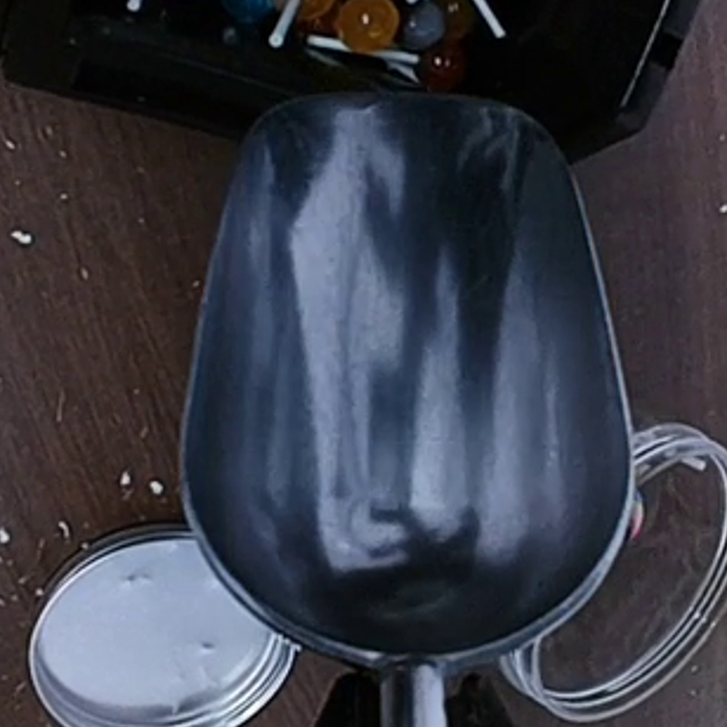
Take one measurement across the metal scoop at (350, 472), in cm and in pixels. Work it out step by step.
True size ≈ 5.9 cm
Endpoints: (185, 472), (629, 472)
Size in the image = 629 - 185 = 444 px
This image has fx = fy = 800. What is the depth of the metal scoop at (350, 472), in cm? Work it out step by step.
Distance from the camera = focal length × true size / size in the image = 800 × 5.9 / 444 = 10.6 cm
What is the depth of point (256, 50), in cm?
16.2
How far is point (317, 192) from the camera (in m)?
0.119
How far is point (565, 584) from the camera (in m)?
0.093
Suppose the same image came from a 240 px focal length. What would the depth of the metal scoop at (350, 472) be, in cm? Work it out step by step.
Distance from the camera = focal length × true size / size in the image = 240 × 5.9 / 444 = 3.2 cm
